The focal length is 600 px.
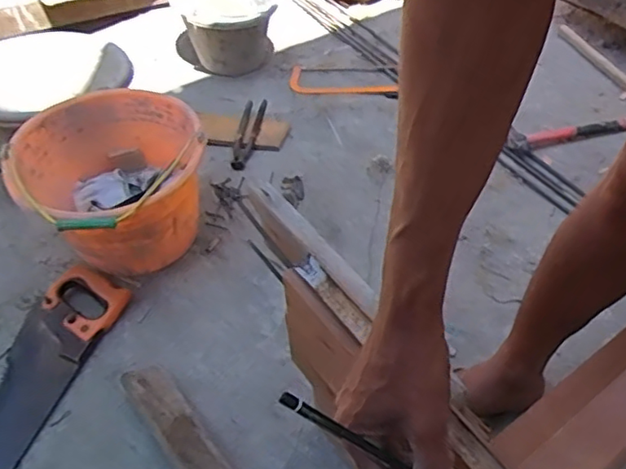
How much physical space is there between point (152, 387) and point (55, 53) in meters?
0.835

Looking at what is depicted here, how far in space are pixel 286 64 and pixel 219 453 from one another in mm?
978

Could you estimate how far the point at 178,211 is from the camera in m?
0.990

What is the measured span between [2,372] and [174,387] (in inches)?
9.84

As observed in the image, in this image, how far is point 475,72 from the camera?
33.1 cm

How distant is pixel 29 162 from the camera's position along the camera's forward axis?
0.988m

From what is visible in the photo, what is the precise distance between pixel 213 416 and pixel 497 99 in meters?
0.672

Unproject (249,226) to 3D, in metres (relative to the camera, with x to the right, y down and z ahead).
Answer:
(-0.113, -0.015, 1.128)

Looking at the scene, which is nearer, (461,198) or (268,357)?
(461,198)

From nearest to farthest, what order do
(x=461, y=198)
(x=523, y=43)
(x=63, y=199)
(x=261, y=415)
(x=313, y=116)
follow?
1. (x=523, y=43)
2. (x=461, y=198)
3. (x=261, y=415)
4. (x=63, y=199)
5. (x=313, y=116)

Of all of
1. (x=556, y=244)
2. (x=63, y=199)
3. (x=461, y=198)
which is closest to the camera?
(x=461, y=198)

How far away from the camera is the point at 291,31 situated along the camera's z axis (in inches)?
63.66

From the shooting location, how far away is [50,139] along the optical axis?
1.019m

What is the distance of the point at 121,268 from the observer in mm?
1039

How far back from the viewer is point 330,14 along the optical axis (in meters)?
1.707

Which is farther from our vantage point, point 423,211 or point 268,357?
point 268,357

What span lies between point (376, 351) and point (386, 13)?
4.737 feet

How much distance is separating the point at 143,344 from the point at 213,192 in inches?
12.79

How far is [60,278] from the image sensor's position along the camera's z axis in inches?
40.59

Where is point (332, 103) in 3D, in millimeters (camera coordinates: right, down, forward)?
(46, -296, 1349)

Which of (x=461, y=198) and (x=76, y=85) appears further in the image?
(x=76, y=85)

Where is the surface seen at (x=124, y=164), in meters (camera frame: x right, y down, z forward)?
(-0.326, -0.124, 1.101)

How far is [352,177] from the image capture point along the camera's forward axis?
119.9 cm
